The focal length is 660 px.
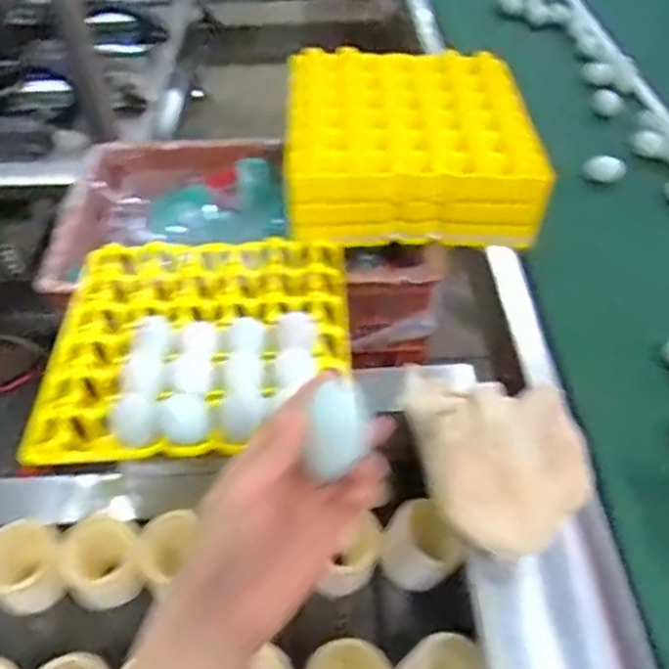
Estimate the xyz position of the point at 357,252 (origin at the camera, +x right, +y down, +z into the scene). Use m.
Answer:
(0.028, -0.100, 0.810)

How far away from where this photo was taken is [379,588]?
0.55 m

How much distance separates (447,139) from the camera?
2.546 ft

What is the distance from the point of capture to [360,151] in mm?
756

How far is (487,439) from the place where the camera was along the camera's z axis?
0.51 m

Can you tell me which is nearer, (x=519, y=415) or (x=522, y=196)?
(x=519, y=415)

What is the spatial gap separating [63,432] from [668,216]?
3.240ft

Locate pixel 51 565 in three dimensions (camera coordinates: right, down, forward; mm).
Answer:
(-235, 192, 546)

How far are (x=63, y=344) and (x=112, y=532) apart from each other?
0.731 ft

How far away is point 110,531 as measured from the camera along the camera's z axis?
1.824ft

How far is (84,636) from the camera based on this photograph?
56.3 centimetres

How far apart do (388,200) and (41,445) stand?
1.431 ft

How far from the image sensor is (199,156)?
0.92m

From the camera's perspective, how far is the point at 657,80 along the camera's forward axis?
132.5 cm

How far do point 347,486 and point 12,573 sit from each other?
1.090 feet

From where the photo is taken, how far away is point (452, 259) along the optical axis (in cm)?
80.5

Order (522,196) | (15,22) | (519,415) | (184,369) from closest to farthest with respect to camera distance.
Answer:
(519,415) < (184,369) < (522,196) < (15,22)

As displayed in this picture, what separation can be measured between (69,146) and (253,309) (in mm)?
1008

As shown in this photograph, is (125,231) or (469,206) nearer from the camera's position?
(469,206)

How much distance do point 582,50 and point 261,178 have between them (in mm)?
1069

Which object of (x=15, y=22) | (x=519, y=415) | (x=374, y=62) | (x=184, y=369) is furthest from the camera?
(x=15, y=22)

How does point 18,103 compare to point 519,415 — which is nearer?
point 519,415

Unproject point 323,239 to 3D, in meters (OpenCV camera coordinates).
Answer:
(-0.013, -0.113, 0.781)
